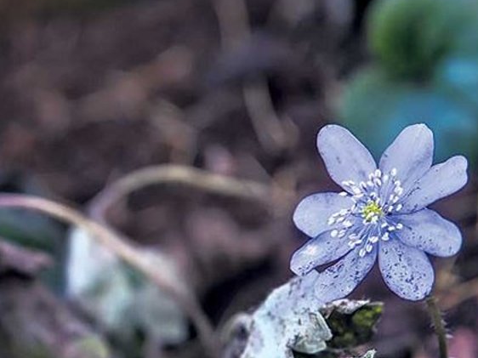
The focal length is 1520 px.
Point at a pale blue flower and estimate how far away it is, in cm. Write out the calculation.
Position in the image: (378, 215)
Edges: (315, 295), (431, 132)
Apparent size = √((431 − 315)² + (295 − 132)²) = 200 px
Physical size ≈ 2.9 cm
Depth = focal length × physical size ÷ apparent size = 1520 × 2.9 ÷ 200 = 22.0 cm
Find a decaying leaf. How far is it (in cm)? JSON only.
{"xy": [3, 314], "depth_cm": 29.3}
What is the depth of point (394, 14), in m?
0.311
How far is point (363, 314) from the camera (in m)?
0.229
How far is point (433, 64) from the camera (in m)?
0.316
